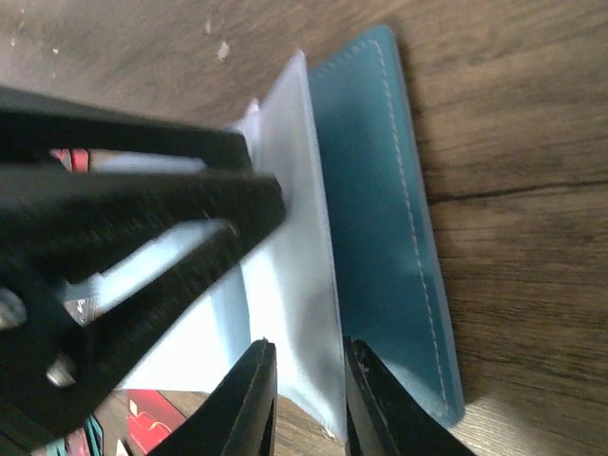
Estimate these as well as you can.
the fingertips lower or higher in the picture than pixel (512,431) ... Higher.
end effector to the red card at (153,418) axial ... 8.2 centimetres.
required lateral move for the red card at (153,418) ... Left.
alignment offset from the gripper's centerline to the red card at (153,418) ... Left 9.4 centimetres and down 13.1 centimetres.
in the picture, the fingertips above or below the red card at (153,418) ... Above.
